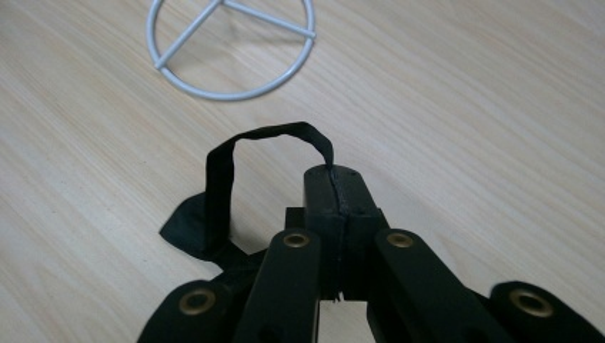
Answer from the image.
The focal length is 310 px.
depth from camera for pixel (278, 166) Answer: 22.5 cm
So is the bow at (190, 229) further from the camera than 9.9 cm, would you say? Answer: yes
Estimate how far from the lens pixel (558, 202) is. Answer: 22.2 cm
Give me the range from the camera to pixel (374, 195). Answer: 22.1 cm
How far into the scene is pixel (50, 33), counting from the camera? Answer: 25.2 cm
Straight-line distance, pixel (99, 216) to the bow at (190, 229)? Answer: 6.9 cm
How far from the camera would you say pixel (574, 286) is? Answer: 20.8 cm
